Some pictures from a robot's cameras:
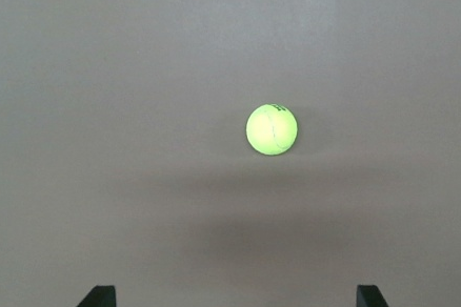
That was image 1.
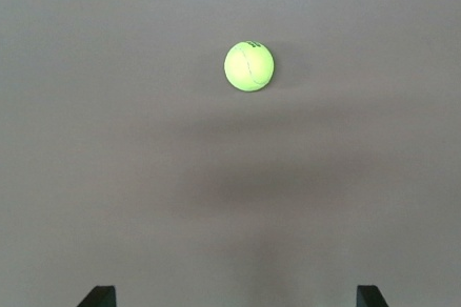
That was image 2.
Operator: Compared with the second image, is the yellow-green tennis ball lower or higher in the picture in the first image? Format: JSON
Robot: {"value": "lower"}
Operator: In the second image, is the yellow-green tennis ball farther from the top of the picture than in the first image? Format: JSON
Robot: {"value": "no"}
